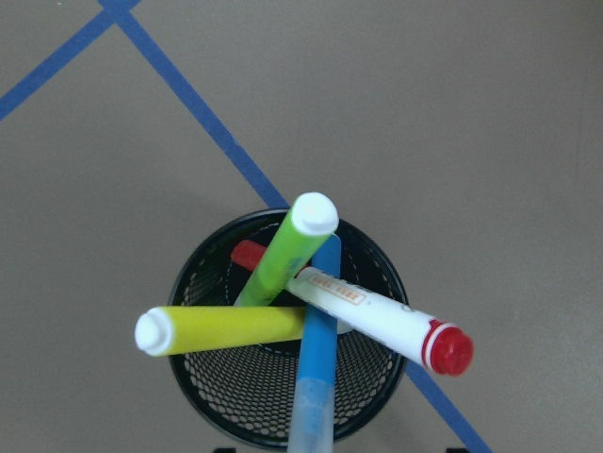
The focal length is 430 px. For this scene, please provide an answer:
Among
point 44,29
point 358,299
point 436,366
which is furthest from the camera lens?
point 44,29

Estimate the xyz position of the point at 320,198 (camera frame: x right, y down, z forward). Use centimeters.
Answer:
(0.6, -0.8, 14.0)

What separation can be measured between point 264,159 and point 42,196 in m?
0.131

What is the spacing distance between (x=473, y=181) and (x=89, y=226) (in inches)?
8.86

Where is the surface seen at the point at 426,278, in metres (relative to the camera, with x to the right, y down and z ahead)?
(0.073, 0.032, 0.255)

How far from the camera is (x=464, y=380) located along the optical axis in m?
0.256

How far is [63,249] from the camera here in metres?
0.253

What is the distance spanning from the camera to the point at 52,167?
25.2cm

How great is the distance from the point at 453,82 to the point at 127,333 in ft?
0.788

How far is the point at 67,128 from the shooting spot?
25.2cm

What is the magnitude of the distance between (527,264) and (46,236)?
0.282 meters

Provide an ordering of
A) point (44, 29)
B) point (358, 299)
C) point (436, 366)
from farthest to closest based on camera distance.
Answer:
point (44, 29)
point (358, 299)
point (436, 366)

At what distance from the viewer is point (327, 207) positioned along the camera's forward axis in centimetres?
14.0

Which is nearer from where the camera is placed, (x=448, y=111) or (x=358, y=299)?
(x=358, y=299)

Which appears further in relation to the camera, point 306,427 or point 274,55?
point 274,55

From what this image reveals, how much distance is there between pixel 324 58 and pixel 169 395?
21.7 cm

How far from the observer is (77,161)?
0.252 m

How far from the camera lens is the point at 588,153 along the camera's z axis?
255 mm

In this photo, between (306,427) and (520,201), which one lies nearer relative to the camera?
(306,427)

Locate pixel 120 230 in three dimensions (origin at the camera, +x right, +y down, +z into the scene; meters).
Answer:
(-0.106, 0.003, 0.253)

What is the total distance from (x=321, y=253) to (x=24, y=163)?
0.184 m

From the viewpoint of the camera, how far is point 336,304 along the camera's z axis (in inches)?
6.43

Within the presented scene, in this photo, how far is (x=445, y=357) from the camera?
12.6 cm
